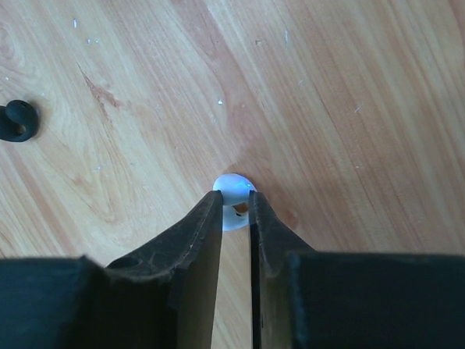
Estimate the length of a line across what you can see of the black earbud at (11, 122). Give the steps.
Actual size ≈ 2.1 cm
Edge pixels: (6, 105), (17, 141)
Size in the image = √((17 − 6)² + (141 − 105)²) = 38 px
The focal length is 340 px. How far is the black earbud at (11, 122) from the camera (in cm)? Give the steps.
Depth = focal length × actual size ÷ size in the image = 340 × 2.1 ÷ 38 = 18.8 cm
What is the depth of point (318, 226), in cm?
15.6
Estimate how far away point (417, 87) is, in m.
0.129
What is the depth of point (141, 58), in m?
0.157
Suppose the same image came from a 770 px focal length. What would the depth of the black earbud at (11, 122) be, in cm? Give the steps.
Depth = focal length × actual size ÷ size in the image = 770 × 2.1 ÷ 38 = 42.6 cm
